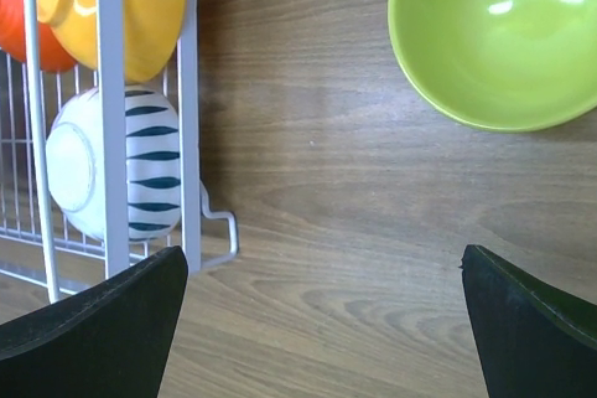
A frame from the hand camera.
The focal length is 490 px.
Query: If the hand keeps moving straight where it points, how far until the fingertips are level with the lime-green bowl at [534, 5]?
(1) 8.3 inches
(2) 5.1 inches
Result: (2) 5.1 inches
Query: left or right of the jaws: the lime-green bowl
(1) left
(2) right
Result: (2) right
